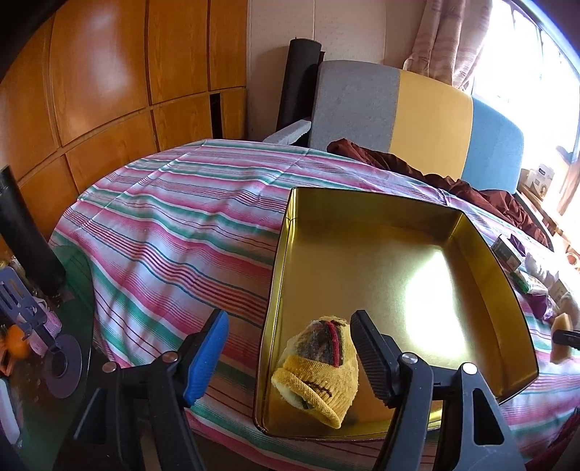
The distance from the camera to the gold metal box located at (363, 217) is 30.2 centimetres.
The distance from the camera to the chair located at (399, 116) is 73.9 centimetres.
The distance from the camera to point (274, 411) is 14.1 centimetres.
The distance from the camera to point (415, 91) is 65.3 centimetres.
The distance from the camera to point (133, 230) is 29.0 centimetres.
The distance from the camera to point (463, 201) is 38.7 centimetres.
